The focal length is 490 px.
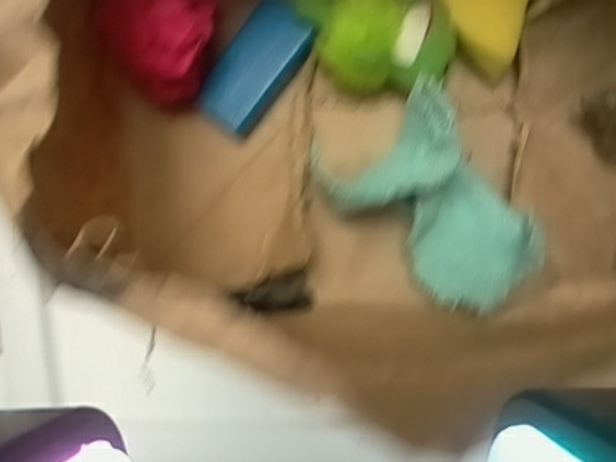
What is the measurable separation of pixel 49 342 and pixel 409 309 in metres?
0.202

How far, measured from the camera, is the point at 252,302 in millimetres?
241

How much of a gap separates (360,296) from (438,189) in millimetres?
63

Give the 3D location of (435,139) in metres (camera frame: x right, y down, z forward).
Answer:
(0.053, -0.038, 0.205)

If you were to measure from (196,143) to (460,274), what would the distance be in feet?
0.473

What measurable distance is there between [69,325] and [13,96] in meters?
0.175

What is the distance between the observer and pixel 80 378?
0.868ft

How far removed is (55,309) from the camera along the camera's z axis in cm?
26.6

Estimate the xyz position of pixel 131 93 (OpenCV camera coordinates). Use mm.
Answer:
(-88, -69, 242)

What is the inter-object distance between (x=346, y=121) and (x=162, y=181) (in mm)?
97

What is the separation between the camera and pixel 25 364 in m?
0.269

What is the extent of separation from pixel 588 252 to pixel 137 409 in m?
0.249

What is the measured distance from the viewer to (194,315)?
125 millimetres

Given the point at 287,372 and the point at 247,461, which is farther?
the point at 247,461

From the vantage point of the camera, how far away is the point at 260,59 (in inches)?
8.88

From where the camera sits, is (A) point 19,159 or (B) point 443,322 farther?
(B) point 443,322

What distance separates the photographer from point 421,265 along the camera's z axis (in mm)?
232

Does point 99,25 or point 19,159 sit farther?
point 99,25

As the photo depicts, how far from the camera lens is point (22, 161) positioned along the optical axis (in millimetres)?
126

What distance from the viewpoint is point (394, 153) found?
0.754 ft

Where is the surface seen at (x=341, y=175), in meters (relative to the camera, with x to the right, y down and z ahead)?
(0.017, -0.027, 0.243)
